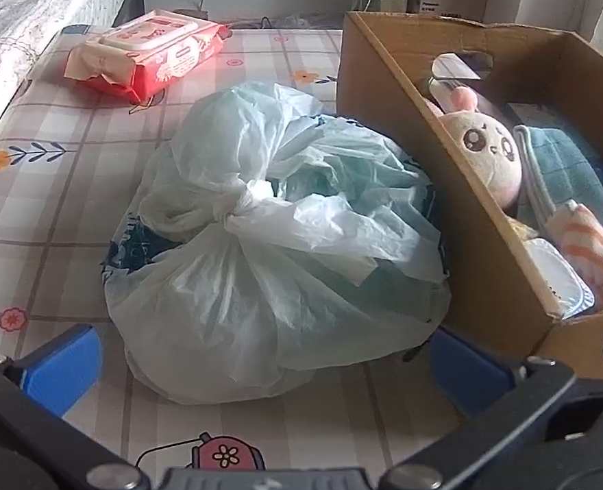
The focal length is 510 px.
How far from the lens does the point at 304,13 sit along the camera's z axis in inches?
79.47

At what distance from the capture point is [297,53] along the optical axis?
2.162 feet

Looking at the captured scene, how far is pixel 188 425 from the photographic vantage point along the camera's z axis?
0.282 m

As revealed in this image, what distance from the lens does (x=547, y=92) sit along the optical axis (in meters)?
0.566

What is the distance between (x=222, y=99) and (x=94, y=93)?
0.961 feet

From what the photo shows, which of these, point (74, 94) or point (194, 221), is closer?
point (194, 221)

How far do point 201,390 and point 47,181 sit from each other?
0.877 ft

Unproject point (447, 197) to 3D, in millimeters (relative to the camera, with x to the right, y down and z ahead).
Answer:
(88, -28, 300)

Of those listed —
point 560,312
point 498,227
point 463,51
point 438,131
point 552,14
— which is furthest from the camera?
point 552,14

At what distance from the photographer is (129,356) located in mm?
306

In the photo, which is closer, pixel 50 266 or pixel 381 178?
pixel 381 178

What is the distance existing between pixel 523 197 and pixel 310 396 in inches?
9.95

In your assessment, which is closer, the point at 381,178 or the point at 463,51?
the point at 381,178

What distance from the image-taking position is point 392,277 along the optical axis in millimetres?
281

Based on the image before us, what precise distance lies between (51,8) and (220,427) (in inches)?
28.15

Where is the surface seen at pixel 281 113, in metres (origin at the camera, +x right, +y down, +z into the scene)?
(-0.013, -0.085, 0.325)

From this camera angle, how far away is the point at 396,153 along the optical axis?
312 mm

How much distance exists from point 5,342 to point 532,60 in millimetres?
602

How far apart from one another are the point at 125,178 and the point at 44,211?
3.19 inches

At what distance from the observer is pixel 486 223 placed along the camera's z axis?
25.8 centimetres

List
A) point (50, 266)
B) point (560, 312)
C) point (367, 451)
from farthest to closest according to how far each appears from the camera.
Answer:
1. point (50, 266)
2. point (367, 451)
3. point (560, 312)

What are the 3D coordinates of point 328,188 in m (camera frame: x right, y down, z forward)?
(0.016, -0.033, 0.294)

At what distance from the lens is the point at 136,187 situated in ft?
1.423
